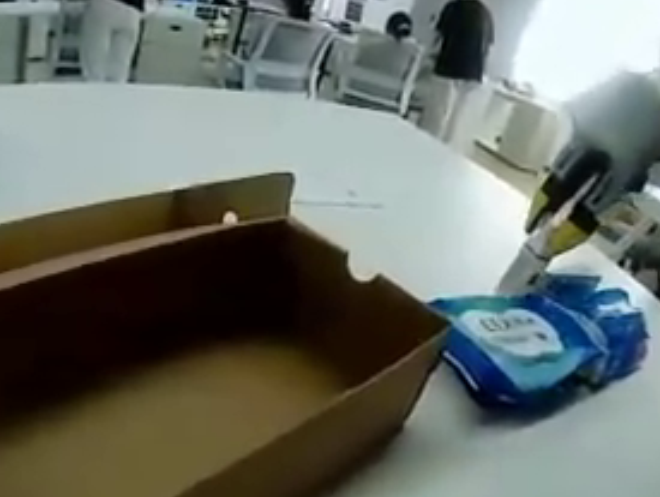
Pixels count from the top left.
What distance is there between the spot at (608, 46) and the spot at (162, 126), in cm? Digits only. 443.3
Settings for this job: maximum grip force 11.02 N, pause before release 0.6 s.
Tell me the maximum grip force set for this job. 11.02 N
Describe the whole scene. An open, empty-looking brown cardboard box sits on a white table beside a shiny blue soft pack with a pale label. A gripper with dark and yellow parts reaches in from the right, near the pack. In the blurry background there are office chairs and people in a bright room.
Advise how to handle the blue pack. Grip it gently but securely, since its soft wrapper can crumple or slip.
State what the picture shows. The picture shows an open cardboard box and a blue soft pack on a white table, with a gripper close to the pack and an office-like room behind.
